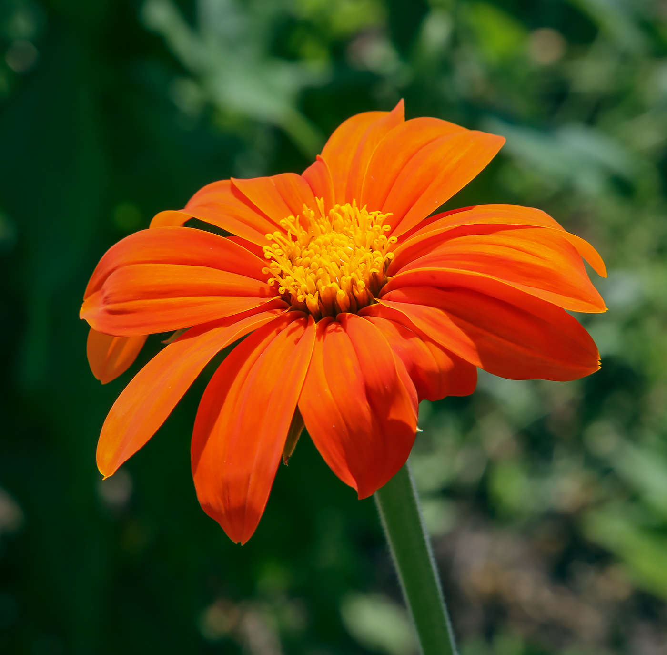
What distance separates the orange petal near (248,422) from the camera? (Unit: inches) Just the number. 5.0
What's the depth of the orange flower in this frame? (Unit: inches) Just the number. 5.7
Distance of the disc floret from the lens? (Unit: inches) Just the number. 5.8
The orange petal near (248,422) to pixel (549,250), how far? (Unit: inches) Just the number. 1.9
